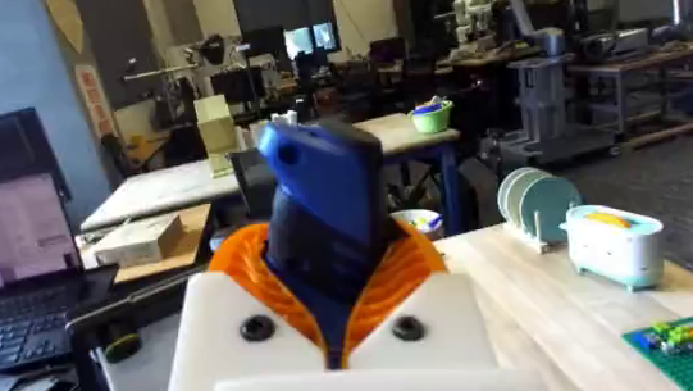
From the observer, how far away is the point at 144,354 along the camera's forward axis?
0.913 feet

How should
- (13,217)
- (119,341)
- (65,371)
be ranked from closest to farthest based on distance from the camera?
(119,341) → (65,371) → (13,217)

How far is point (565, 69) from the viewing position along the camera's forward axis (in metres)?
4.191

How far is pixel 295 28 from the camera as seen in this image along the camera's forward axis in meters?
5.959

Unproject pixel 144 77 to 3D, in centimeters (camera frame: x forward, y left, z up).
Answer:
(452.7, 199.2, 116.2)

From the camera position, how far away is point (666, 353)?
22.41 inches

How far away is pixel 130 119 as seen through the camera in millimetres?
4119

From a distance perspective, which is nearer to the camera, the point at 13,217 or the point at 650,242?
the point at 650,242

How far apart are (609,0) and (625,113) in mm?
1719

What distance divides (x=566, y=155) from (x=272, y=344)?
412.8cm

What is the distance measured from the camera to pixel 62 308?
959mm

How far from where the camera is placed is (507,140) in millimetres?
4414

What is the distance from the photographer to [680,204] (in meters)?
2.908

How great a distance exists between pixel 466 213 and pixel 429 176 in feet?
1.652

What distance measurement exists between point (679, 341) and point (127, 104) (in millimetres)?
4360

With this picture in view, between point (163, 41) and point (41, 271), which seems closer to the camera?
point (41, 271)

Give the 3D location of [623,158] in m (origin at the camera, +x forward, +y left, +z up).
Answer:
(3.818, -2.194, 0.297)

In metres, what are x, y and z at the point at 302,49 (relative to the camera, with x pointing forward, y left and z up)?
(5.969, 0.560, 1.871)

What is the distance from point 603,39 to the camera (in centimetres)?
413.0

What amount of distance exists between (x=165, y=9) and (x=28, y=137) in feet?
15.222

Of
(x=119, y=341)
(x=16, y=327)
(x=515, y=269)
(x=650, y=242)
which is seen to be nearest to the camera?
(x=119, y=341)

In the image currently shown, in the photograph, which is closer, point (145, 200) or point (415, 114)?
point (145, 200)

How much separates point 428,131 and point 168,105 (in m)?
3.183
